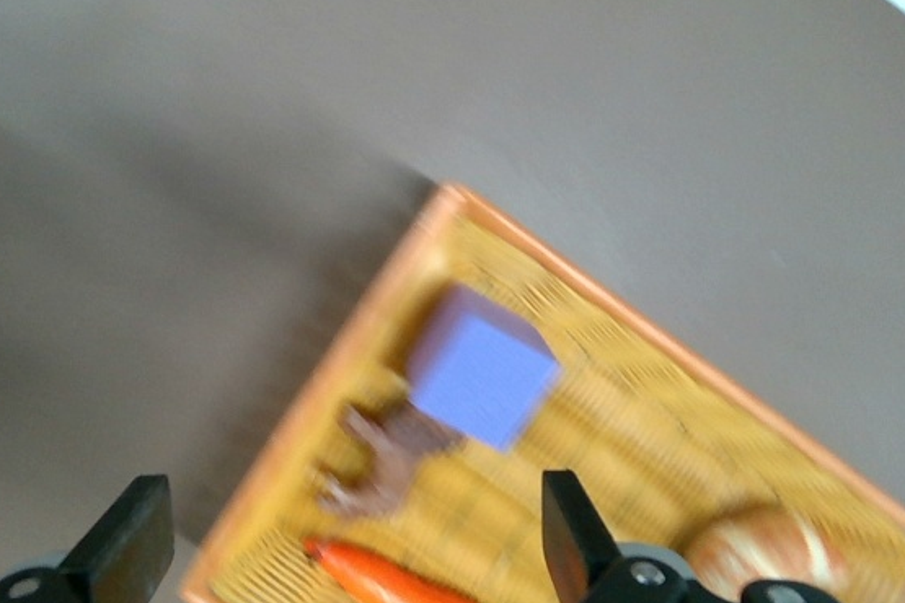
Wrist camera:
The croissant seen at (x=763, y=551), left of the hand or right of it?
right

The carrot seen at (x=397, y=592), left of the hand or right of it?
right

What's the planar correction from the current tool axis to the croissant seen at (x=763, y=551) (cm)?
24.0 cm to the right, then 15.2 cm down

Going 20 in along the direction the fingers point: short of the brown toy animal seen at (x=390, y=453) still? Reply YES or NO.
NO

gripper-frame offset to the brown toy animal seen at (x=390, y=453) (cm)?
0.7 cm to the right, then 8.6 cm down, then 20.7 cm forward

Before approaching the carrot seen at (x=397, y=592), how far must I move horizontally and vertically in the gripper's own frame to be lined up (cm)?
1.1 cm to the right, then 18.5 cm down

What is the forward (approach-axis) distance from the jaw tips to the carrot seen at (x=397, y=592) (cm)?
about 21.8 cm

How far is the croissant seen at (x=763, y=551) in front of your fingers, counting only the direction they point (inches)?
about 8.2 in

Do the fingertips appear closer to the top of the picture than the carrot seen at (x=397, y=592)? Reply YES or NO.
YES

